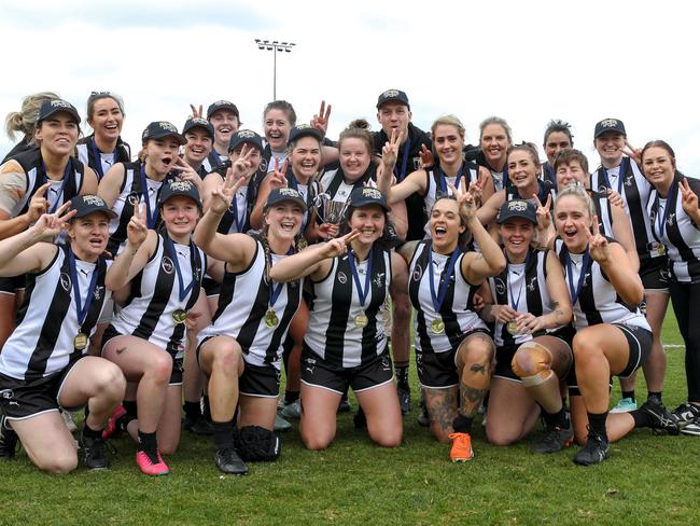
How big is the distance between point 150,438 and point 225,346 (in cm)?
77

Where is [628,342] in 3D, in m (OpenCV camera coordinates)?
(1.93, 0.55, 5.28)

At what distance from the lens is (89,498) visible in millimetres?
4383

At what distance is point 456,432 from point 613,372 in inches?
46.5

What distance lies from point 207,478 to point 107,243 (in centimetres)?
179

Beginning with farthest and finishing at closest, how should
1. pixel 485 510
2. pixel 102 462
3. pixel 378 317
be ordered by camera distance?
1. pixel 378 317
2. pixel 102 462
3. pixel 485 510

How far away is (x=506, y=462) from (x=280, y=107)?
3.78 meters

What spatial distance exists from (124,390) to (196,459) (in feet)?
2.48

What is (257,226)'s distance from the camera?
6.28 metres

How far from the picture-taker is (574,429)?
571cm

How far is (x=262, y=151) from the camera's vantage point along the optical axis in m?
6.54

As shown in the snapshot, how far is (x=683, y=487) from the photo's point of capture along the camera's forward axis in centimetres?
459

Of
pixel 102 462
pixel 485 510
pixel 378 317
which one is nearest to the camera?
pixel 485 510

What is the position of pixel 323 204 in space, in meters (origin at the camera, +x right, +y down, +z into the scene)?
(-0.22, -0.48, 6.29)

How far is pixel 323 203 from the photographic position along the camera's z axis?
6289mm

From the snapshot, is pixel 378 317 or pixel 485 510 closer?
pixel 485 510

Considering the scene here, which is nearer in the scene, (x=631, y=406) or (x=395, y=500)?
(x=395, y=500)

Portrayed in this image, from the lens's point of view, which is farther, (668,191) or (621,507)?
(668,191)

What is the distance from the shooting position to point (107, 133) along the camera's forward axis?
19.7ft

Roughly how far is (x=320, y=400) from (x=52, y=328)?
199 centimetres

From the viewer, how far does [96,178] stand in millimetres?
5715

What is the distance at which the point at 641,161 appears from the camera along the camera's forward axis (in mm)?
6547

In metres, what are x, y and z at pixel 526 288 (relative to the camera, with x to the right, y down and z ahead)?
(1.32, 0.19, 5.71)
